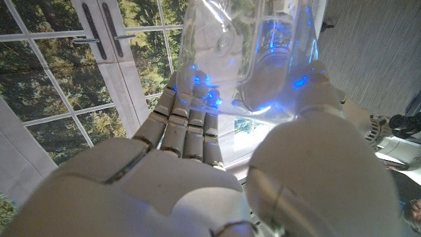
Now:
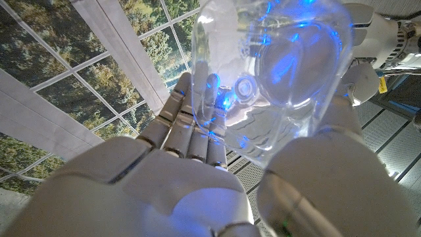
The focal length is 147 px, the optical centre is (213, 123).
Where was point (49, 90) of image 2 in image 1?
[40, 127]
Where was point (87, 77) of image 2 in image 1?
[85, 121]
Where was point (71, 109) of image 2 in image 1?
[53, 148]
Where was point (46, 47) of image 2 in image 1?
[58, 91]
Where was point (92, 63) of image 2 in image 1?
[95, 110]
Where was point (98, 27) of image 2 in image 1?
[112, 83]
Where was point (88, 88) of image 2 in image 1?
[81, 131]
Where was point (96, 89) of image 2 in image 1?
[88, 133]
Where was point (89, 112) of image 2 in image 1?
[71, 154]
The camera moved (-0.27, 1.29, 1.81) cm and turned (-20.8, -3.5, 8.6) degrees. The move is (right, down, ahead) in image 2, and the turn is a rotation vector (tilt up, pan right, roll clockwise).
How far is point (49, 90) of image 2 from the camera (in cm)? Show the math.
Match in image 1: (40, 127)
Lens distortion: small
Corrected for the turn = (40, 127) rotated by (20.8, 3.5, -8.6) degrees = (55, 99)
Parallax in y = 99 - 90 = 9 px, too small to triangulate
Estimated depth: about 43.8 cm
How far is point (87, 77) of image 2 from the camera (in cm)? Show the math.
Match in image 1: (85, 121)
Lens distortion: small
Corrected for the turn = (85, 121) rotated by (20.8, 3.5, -8.6) degrees = (92, 86)
Parallax in y = 86 - 77 = 9 px, too small to triangulate
Estimated depth: about 46.6 cm
